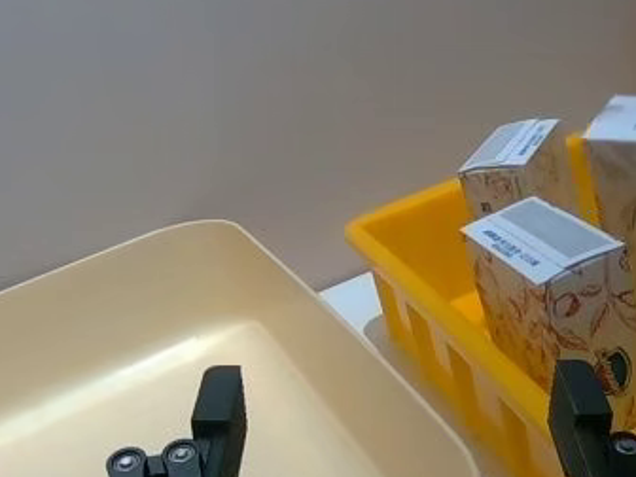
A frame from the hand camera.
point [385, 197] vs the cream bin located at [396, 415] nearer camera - the cream bin located at [396, 415]
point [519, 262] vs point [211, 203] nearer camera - point [519, 262]
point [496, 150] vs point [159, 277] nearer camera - point [496, 150]
